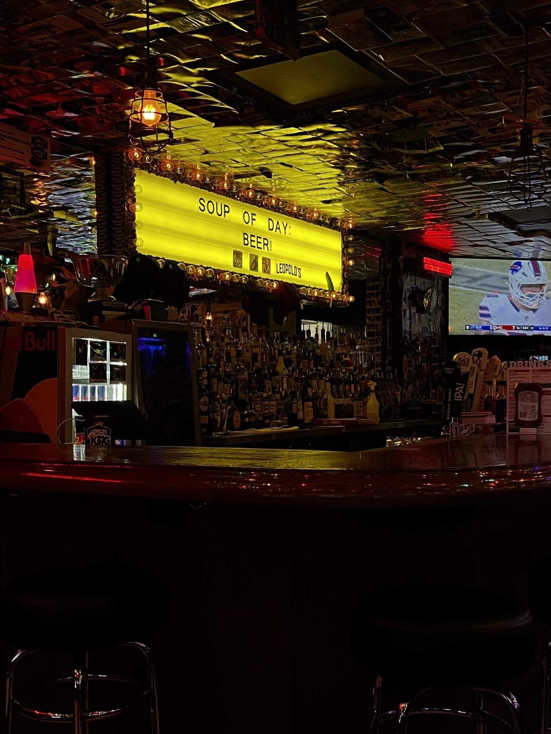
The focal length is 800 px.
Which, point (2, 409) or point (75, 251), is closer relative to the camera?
point (2, 409)

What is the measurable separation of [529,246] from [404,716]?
9240 mm

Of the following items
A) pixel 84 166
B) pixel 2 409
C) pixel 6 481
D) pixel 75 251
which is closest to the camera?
pixel 6 481

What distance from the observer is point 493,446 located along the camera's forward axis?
2.63 metres

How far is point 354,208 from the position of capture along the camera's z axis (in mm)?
7605

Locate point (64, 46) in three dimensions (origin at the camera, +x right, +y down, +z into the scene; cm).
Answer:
(-109, -166, 412)

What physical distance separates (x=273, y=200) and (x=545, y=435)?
4013 millimetres

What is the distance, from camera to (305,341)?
22.3 feet

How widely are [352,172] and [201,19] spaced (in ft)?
9.13

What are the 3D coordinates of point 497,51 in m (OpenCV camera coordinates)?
(1.19, -1.69, 4.27)

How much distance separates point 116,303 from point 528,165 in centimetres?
240

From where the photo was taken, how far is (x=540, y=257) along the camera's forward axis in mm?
11109

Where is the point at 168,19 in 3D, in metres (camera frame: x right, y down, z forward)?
(-0.52, -1.69, 3.87)

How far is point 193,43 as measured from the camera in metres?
4.14

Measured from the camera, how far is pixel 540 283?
11.2m

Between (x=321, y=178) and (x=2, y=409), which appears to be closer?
(x=2, y=409)

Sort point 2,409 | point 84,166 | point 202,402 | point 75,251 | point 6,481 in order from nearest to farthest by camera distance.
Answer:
point 6,481
point 2,409
point 202,402
point 84,166
point 75,251

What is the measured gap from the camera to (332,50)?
169 inches

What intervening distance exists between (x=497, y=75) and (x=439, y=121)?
81cm

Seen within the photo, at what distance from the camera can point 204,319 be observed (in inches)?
235

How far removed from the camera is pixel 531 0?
3.72 meters

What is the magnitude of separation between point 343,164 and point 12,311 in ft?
10.00
